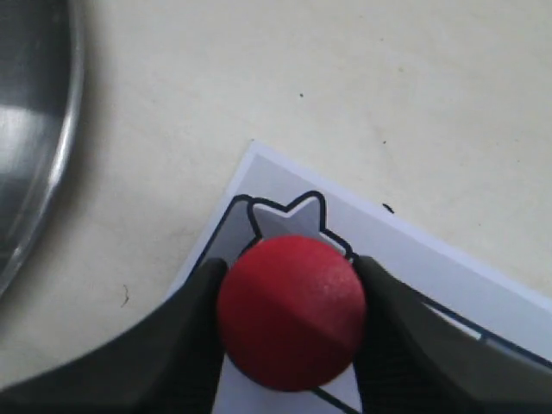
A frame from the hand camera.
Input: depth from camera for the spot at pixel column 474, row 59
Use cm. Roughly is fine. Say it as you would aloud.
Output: Sixteen centimetres.
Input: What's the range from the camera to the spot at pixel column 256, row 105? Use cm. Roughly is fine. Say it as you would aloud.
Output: Sixteen centimetres.
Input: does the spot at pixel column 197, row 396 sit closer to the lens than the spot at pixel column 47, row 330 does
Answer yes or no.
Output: Yes.
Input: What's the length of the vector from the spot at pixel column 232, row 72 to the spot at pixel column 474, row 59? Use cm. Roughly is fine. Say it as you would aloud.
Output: Nine centimetres.
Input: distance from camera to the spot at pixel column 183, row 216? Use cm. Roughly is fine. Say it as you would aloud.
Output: Fifteen centimetres.
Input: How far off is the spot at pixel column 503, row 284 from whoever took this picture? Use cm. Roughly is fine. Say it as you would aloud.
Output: Fifteen centimetres.
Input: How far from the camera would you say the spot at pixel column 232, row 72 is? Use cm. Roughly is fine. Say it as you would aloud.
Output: Sixteen centimetres.
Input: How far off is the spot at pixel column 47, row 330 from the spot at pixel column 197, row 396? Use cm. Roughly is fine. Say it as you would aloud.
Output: Ten centimetres.
